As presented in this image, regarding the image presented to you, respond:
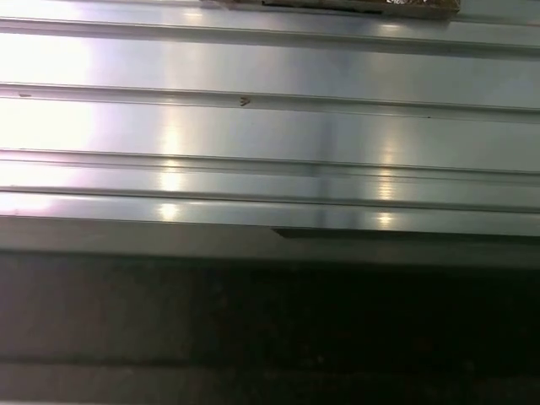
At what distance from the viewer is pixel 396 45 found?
207 mm

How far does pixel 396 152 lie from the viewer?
207 millimetres

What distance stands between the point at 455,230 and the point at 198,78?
18.6 cm

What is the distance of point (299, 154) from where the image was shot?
0.206m

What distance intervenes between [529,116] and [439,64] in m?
0.066

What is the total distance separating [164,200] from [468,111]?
19.8cm

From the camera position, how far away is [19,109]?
0.201 m

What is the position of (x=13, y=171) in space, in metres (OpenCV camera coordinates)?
(-0.155, -0.021, 0.202)

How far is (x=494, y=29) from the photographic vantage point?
0.679 ft

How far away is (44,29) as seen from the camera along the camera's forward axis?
201 mm

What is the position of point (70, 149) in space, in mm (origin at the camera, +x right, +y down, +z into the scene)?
(-120, -34, 202)

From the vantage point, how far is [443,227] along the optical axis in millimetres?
210

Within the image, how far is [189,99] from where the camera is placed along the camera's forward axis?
0.674 ft

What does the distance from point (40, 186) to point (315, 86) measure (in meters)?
0.180

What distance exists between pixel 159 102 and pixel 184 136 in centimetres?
2.6

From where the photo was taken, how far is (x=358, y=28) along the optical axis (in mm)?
206

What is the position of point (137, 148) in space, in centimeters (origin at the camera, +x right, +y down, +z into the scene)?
(-8.0, -3.5, 20.3)

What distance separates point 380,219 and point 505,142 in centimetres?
9.2
